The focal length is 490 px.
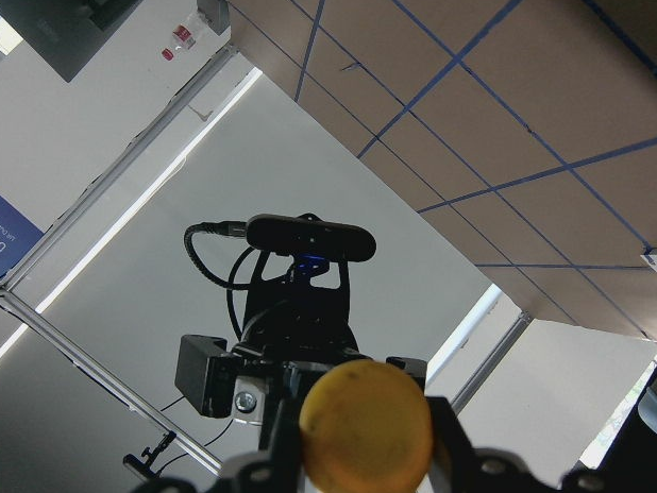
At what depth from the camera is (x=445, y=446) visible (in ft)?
0.428

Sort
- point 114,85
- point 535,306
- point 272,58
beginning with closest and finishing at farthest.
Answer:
1. point 272,58
2. point 535,306
3. point 114,85

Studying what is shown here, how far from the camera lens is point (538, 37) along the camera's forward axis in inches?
23.39

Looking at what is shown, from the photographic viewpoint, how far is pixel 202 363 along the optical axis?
0.239m

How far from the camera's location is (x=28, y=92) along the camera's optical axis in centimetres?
241.1

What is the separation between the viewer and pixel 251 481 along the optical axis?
109mm

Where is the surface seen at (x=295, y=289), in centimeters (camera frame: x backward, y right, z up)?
(-32.4, -2.2, -2.8)

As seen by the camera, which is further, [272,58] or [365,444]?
[272,58]

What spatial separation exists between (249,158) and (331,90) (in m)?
1.421

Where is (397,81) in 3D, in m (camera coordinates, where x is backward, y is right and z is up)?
(-0.919, 0.127, 0.306)

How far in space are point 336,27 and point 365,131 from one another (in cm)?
34.9

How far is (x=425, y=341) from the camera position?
264.1 cm

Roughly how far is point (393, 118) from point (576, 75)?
488 mm

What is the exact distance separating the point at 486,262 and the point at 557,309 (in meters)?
0.220

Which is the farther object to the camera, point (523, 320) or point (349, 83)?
point (523, 320)

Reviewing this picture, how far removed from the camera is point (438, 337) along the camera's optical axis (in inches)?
104.31

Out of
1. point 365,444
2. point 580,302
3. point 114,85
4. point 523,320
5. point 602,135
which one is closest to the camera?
point 365,444

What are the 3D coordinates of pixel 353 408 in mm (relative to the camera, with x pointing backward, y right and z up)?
(-131, 7, -43)

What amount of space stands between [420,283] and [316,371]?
8.121 ft

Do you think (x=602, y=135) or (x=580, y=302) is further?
(x=580, y=302)

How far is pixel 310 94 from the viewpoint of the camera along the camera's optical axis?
127.7cm

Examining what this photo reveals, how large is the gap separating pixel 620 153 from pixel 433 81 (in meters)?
0.315

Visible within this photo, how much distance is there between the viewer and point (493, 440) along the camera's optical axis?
274.3 cm
